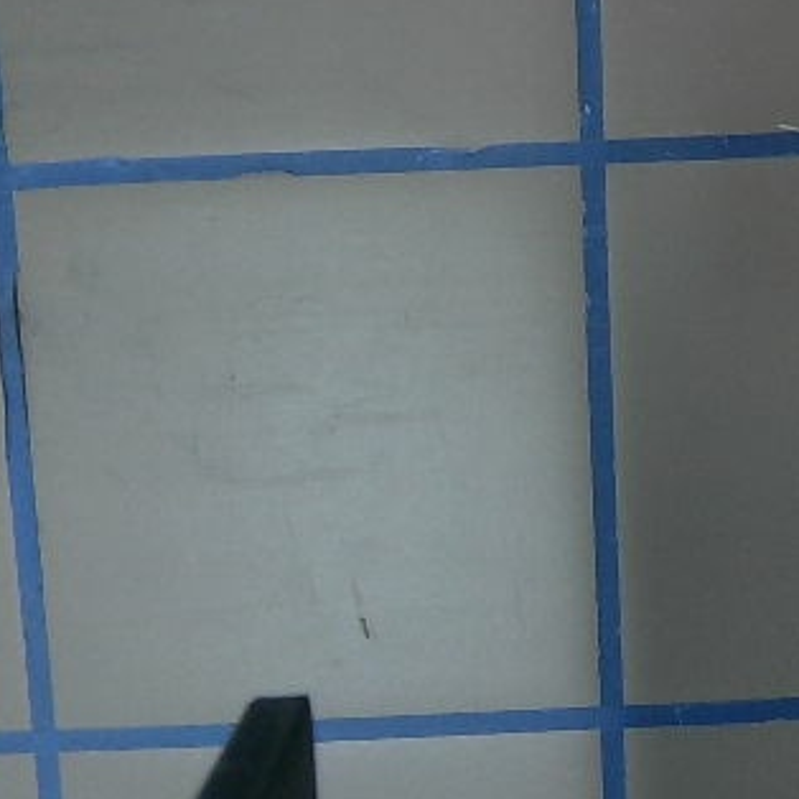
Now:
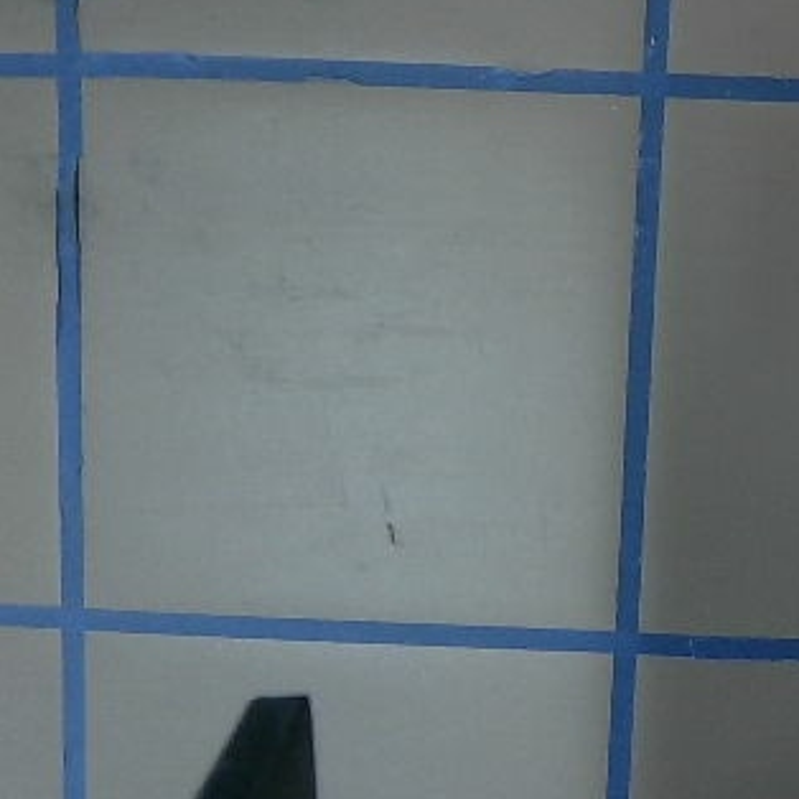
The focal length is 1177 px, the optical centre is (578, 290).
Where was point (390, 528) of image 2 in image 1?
[363, 621]
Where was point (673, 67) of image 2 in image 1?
[610, 133]
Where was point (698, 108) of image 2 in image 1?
[639, 172]
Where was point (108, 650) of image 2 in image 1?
[84, 770]
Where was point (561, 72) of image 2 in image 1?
[498, 147]
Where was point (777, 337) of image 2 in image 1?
[738, 395]
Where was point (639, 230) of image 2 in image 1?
[590, 299]
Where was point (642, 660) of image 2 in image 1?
[629, 733]
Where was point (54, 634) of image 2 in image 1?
[27, 759]
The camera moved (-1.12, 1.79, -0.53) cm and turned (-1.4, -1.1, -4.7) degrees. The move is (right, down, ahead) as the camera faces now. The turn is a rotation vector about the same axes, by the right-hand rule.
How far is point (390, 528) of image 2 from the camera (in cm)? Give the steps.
Match in image 1: (363, 621)
Lens distortion: small
Without the rotation = (363, 621) rotated by (1.4, 1.1, 4.7) degrees = (363, 572)
Parallax in y = 572 - 528 = 44 px
Pixels from centre = 572 - 290 = 282 px
Depth = (focal length * move down - pixels from centre * move ahead) / parallax = (1177 * 1.79 - 282 * (-0.53)) / 44 = (2106.83 - (-149.46)) / 44 = 2256.29 / 44 = 51.3 cm
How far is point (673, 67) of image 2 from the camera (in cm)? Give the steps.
Match in image 1: (610, 133)
Lens distortion: small
Without the rotation = (610, 133) rotated by (1.4, 1.1, 4.7) degrees = (647, 108)
Parallax in y = 108 - 67 = 41 px
Pixels from centre = 108 - 290 = -182 px
Depth = (focal length * move down - pixels from centre * move ahead) / parallax = (1177 * 1.79 - (-182) * (-0.53)) / 41 = (2106.83 - 96.46) / 41 = 2010.37 / 41 = 49.0 cm
